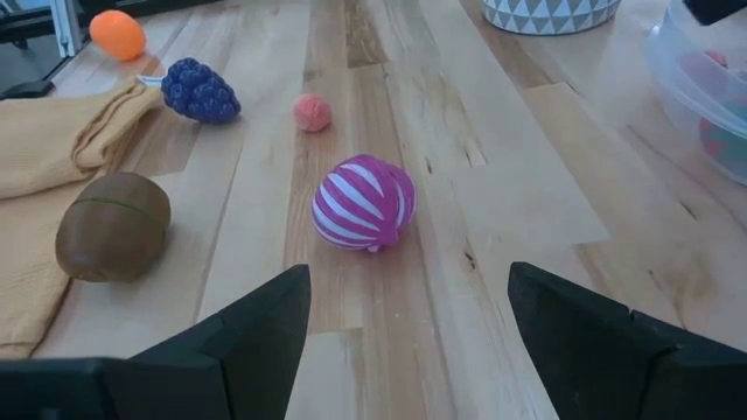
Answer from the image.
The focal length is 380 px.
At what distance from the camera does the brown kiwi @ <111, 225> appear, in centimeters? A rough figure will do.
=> Around 20 centimeters.
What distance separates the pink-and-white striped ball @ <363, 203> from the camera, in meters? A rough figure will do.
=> Around 0.18 meters.
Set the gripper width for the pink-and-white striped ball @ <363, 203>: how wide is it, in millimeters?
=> Around 46 millimeters.
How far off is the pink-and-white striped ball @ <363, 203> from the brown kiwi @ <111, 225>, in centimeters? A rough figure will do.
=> Around 14 centimeters.
